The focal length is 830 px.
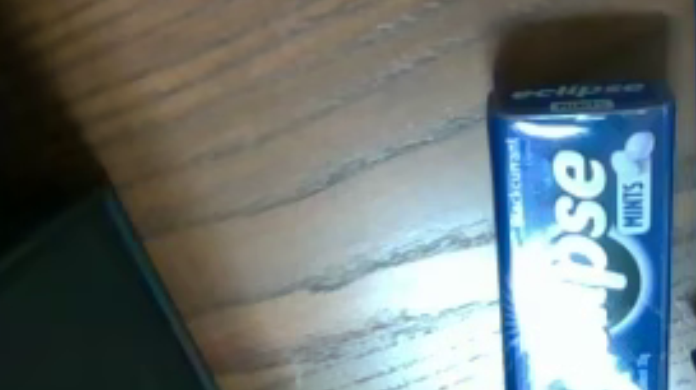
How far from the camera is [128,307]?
0.700 ft

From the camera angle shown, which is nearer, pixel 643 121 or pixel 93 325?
pixel 643 121

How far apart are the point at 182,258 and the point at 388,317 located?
0.185 feet

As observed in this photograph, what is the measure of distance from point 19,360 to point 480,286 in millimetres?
106

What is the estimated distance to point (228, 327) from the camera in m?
0.229

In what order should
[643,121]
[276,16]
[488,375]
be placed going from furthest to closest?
[488,375] → [276,16] → [643,121]

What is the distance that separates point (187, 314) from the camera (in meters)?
0.230

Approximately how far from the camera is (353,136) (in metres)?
0.201

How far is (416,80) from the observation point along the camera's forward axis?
19.2cm

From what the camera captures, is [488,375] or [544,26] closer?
[544,26]

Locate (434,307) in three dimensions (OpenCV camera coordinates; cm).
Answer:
(2.3, 2.9, 21.4)

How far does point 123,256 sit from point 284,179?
0.151 feet

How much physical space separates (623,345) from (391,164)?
69 mm

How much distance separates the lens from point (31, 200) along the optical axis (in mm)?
225

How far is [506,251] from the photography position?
0.593 feet

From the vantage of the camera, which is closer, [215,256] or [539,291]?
[539,291]

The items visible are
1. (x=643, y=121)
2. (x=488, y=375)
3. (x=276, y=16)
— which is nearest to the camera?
(x=643, y=121)

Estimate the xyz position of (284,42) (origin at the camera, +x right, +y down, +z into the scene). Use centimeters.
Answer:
(-1.4, -3.5, 19.5)

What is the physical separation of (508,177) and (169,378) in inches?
4.18

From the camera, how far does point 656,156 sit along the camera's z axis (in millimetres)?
165

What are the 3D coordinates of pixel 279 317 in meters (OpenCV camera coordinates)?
(-0.017, 0.033, 0.225)

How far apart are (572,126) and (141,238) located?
118mm

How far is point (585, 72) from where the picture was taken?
0.601ft
